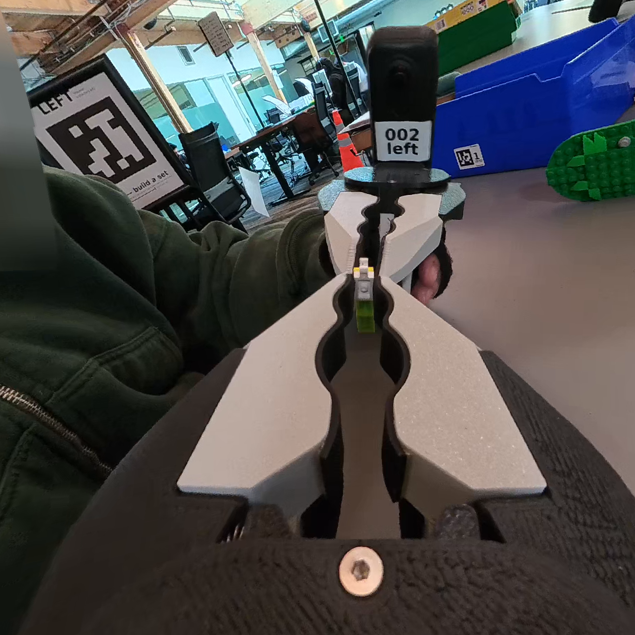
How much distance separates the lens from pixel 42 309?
0.911ft

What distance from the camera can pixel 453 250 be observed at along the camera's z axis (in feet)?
1.170

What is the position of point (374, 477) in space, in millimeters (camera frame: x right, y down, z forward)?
(32, 86, 202)

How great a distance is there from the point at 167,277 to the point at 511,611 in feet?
1.217

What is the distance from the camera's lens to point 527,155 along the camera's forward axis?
0.415m

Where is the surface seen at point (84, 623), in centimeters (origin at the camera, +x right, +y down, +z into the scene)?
(-3.0, 4.0, 5.4)

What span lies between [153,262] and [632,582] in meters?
0.374

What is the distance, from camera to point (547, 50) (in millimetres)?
490

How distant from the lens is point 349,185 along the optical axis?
251 millimetres

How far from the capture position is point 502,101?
1.277ft

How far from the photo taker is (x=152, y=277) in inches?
13.81

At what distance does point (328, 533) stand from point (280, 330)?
13.4 cm

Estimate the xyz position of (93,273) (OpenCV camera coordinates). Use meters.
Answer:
(-0.162, -0.033, 0.301)

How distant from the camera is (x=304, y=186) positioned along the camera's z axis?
15.945 ft

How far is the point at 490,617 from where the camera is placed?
0.044m

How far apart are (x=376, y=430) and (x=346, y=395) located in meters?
0.043

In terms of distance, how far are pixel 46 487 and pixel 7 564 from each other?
0.121 ft
